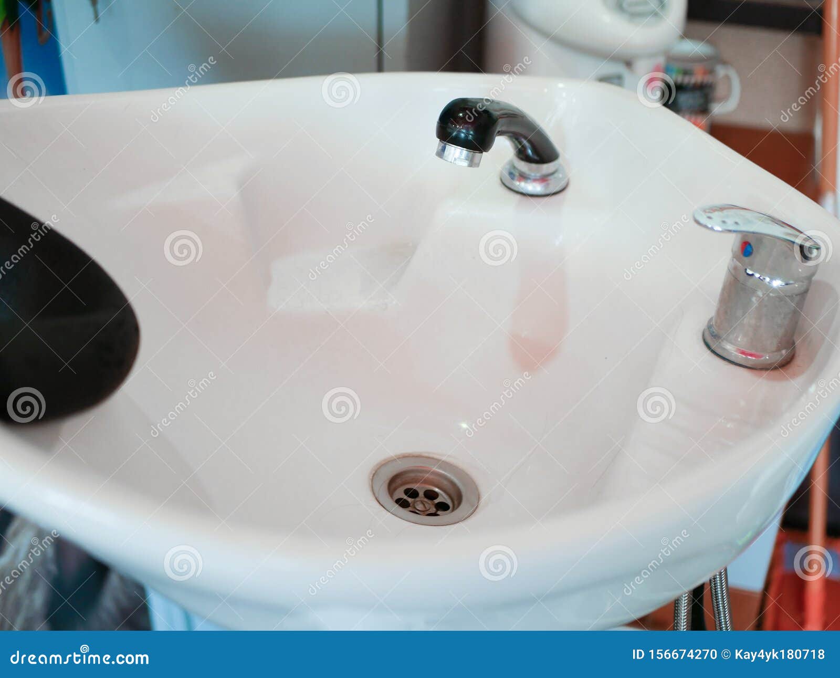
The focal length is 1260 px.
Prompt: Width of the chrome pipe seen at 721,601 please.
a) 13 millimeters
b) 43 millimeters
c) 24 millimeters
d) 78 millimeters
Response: a

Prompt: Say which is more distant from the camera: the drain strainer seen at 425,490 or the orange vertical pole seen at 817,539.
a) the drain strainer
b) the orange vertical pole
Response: b

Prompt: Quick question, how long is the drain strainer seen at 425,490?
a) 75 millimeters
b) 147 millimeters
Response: a

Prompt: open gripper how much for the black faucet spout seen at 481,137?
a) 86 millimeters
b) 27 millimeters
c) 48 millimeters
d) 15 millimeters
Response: c

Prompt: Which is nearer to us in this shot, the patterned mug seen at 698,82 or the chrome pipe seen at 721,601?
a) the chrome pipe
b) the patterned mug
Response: a

